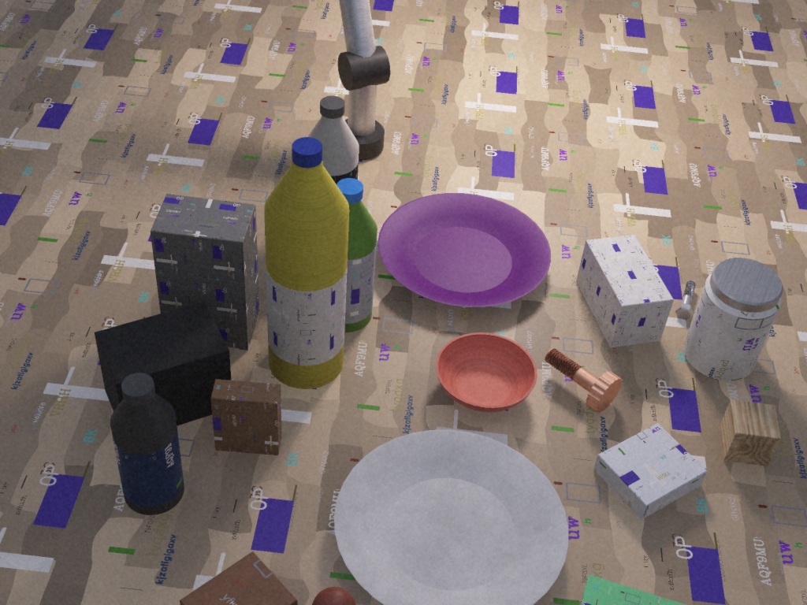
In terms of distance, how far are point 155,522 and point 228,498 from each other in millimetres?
78

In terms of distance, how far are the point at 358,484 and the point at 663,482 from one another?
0.33 metres

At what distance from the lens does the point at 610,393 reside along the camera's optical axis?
1241 millimetres

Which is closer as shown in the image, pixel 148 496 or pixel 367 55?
pixel 148 496

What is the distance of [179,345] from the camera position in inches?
45.58

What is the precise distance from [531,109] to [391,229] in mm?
402

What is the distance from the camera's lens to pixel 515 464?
1169 mm

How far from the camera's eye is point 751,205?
1560mm

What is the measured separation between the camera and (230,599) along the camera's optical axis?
1019 millimetres

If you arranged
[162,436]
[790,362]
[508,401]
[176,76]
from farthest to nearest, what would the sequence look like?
1. [176,76]
2. [790,362]
3. [508,401]
4. [162,436]

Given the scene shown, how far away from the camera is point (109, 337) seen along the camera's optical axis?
1.16 m

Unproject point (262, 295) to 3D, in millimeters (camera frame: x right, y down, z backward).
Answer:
(-177, -8, -1359)

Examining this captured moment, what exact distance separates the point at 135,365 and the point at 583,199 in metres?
0.71

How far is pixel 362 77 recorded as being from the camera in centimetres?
148.3

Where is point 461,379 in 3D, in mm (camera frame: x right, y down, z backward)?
(68, 90, -1274)

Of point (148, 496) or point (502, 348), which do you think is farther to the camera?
point (502, 348)

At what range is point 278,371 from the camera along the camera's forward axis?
1248 mm
